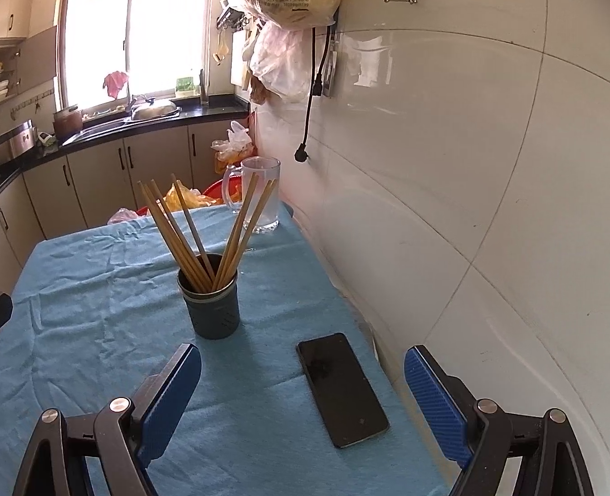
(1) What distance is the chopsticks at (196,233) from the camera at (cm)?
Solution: 36.3 cm or so.
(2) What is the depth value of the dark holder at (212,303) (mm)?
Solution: About 330 mm from the camera.
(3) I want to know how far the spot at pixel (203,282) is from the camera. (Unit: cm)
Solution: It's 37.0 cm away.
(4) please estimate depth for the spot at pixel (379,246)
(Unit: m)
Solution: Close to 0.543 m.
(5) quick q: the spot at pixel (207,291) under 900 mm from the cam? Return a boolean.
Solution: true
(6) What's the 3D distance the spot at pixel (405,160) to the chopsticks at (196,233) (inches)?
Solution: It comes to 13.6 in.
